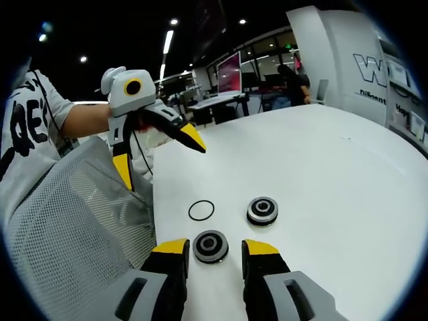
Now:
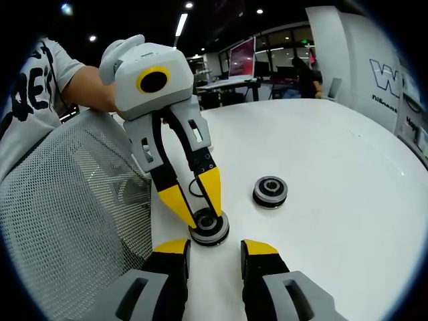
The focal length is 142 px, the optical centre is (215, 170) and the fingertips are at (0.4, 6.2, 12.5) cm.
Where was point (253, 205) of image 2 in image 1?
[248, 224]
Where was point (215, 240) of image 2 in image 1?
[217, 258]
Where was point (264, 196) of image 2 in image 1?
[257, 217]
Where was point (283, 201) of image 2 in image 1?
[275, 219]
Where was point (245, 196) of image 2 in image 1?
[239, 217]
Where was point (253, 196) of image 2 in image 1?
[247, 217]
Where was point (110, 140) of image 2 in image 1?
[108, 168]
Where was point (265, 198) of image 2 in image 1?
[257, 219]
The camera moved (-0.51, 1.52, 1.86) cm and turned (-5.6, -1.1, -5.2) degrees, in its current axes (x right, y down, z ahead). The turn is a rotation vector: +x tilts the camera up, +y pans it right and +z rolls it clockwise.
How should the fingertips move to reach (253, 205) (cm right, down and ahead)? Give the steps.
Match in image 1: (248, 224)
Lens distortion: small
Without the rotation = (248, 224) rotated by (5.6, 1.1, 5.2) degrees = (245, 212)
Parallax in x = 245 - 253 = -8 px, too small to triangulate
Depth ≈ 16.6 cm
Right of the camera ≈ 4.7 cm
Down from the camera ≈ 4.3 cm
From the fingertips = (right, down, depth) - fingertips = (4.7, 4.3, 16.6) - (0.4, 6.2, 12.5) = (4.3, -1.9, 4.1) cm
If I closed now, would that point be between the fingertips? no
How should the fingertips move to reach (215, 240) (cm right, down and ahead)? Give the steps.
Match in image 1: (217, 258)
Lens distortion: too large to triangulate
Depth ≈ 12.4 cm
Right of the camera ≈ 0.0 cm
Down from the camera ≈ 6.7 cm
From the fingertips = (right, down, depth) - fingertips = (0.0, 6.7, 12.4) - (0.4, 6.2, 12.5) = (-0.4, 0.5, -0.1) cm
If I closed now, would that point be between the fingertips? yes
